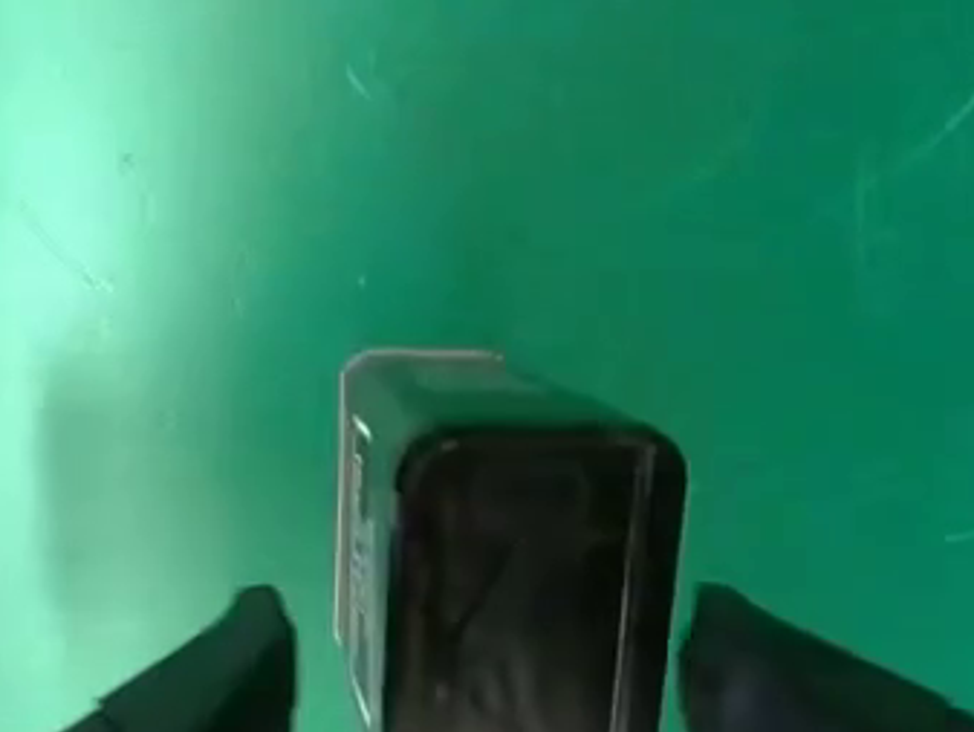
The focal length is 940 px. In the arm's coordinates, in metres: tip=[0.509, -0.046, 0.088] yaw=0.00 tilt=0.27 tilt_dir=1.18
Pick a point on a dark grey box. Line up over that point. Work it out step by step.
Dark grey box: pixel (510, 626)
Going straight down, the gripper lands at: (485, 638)
Gap right in the picture: about -0.002 m
Gap up in the picture: about 0.006 m
Picture right, in the arm's axes = (cos(yaw), sin(yaw)) = (cos(0.00), sin(0.00)) = (1.000, 0.000)
Picture up, in the arm's axes = (-sin(yaw), cos(yaw)) = (0.000, 1.000)
Move = gap right * picture right + gap up * picture up = -0.002 * (1.000, 0.000) + 0.006 * (0.000, 1.000) = (-0.002, 0.006) m
Target = tip + move = (0.509, -0.046) + (-0.002, 0.006) = (0.507, -0.040) m
Length of the move = sqrt((-0.002)^2 + 0.006^2) = 0.006 m
Lined up before moving (within 0.02 m)? 0.006 < 0.02, so yes
